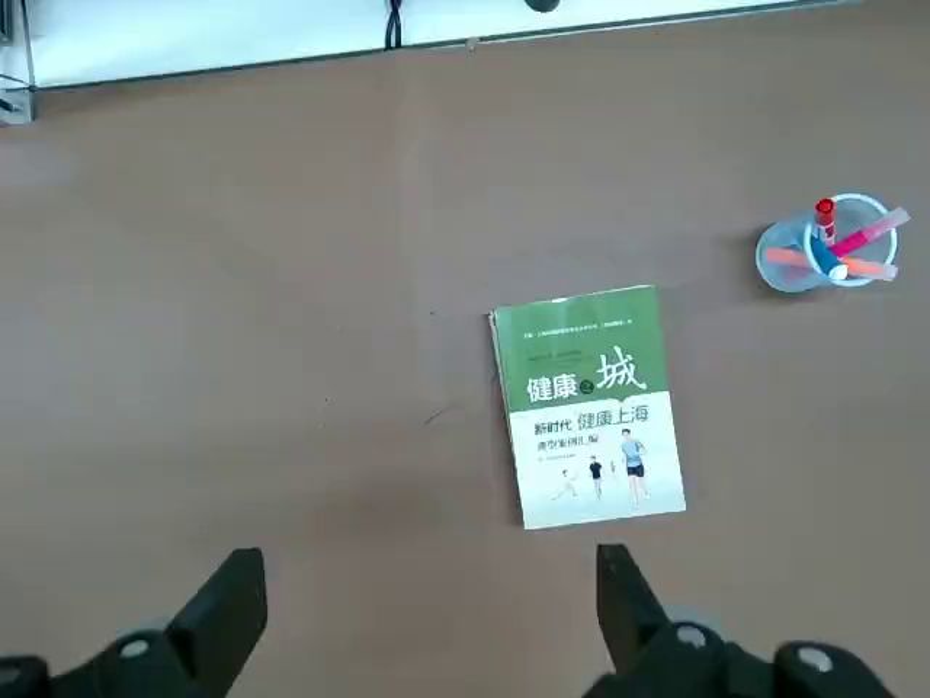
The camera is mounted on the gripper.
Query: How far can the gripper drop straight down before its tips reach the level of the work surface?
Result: 19.1in
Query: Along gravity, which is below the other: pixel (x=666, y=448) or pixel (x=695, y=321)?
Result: Pixel (x=695, y=321)
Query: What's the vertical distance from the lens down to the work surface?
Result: 25.2in
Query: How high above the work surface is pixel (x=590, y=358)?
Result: 1.6in
